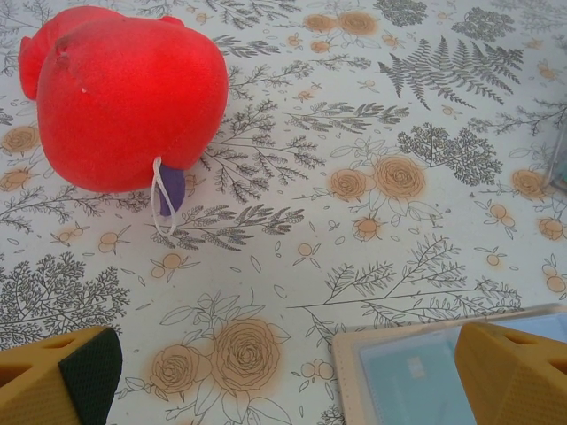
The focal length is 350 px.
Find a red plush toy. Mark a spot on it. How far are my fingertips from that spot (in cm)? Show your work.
Where the fingertips would meet: at (286, 342), depth ~ 9.3 cm
Red plush toy: at (130, 88), depth ~ 18.0 cm
Ahead = object depth - fingertip depth = 18.0 - 9.3 = 8.7 cm
Right of the fingertips ~ -7.9 cm
Down from the fingertips ~ -9.9 cm
Total distance = sqrt(ahead**2 + right**2 + down**2) = sqrt(8.7**2 + (-7.9)**2 + (-9.9)**2) = 15.4 cm
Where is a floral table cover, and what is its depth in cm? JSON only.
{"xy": [367, 194], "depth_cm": 26.5}
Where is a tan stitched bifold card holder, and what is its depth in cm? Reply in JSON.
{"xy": [357, 403], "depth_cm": 19.8}
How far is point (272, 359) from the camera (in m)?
0.208
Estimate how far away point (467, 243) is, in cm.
24.9
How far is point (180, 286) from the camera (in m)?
0.226
